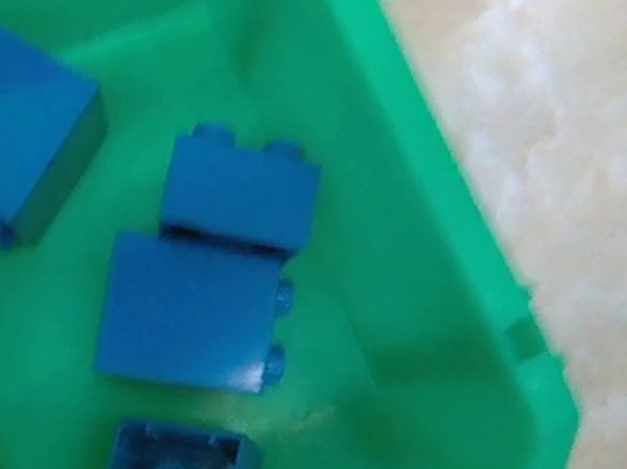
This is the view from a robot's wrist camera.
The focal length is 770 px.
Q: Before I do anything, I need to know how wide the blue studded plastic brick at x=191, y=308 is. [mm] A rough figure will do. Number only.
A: 37
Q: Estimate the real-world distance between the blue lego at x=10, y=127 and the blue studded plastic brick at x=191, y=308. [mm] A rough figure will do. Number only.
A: 58
